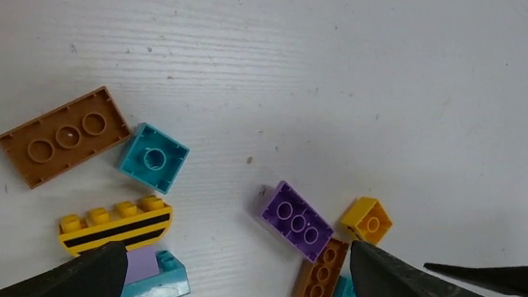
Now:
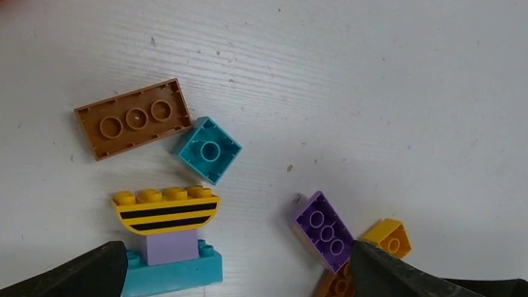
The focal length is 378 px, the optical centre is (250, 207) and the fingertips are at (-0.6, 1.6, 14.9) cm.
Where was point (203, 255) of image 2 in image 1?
[165, 269]
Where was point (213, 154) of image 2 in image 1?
[159, 161]
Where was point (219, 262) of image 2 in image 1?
[183, 274]
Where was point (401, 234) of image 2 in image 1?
[379, 212]
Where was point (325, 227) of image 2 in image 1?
[295, 217]
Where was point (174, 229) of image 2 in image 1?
[128, 248]
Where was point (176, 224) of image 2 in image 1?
[129, 242]
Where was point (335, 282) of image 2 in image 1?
[316, 269]
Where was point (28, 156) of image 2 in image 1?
out of view
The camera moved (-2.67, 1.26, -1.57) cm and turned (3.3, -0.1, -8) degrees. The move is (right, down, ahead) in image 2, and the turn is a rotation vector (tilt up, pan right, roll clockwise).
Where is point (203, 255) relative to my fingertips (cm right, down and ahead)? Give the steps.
In image 1: (165, 269)
Lens distortion: small
Without the rotation = (165, 269) rotated by (-3.3, 0.1, 8) degrees = (155, 279)
Shift in x = 155 − 203 = -48 px
Pixels from centre = 155 − 250 = -95 px
Depth = (focal length × move right − pixels from centre × move ahead) ÷ shift = (378 × (-2.67) − (-95) × (-1.57)) ÷ (-48) = (-1009.26 − 149.15) ÷ (-48) = -1158.41 ÷ (-48) = 24.1 cm
Right of the camera = (x − centre x) × depth ÷ focal length = (203 − 250) × 24.1 ÷ 378 = -3.0 cm
Down from the camera = (y − centre y) × depth ÷ focal length = (255 − 207) × 24.1 ÷ 378 = 3.1 cm
Offset = (right, down, depth) − fingertips = (-3.0, 3.1, 24.1) − (-0.6, 1.6, 14.9) = (-2.4, 1.5, 9.2) cm
Would the fingertips close on that exact spot? no
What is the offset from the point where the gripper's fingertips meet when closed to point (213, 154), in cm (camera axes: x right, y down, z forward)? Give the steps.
In image 1: (159, 161)
Lens distortion: small
Without the rotation = (159, 161) rotated by (-3.3, 0.1, 8) degrees = (166, 171)
Shift in x = 166 − 213 = -47 px
Pixels from centre = 166 − 250 = -84 px
Depth = (focal length × move right − pixels from centre × move ahead) ÷ shift = (378 × (-2.67) − (-84) × (-1.57)) ÷ (-47) = (-1009.26 − 131.88) ÷ (-47) = -1141.14 ÷ (-47) = 24.3 cm
Right of the camera = (x − centre x) × depth ÷ focal length = (213 − 250) × 24.3 ÷ 378 = -2.4 cm
Down from the camera = (y − centre y) × depth ÷ focal length = (154 − 207) × 24.3 ÷ 378 = -3.4 cm
Offset = (right, down, depth) − fingertips = (-2.4, -3.4, 24.3) − (-0.6, 1.6, 14.9) = (-1.8, -5.0, 9.4) cm
Would the fingertips close on that exact spot? no
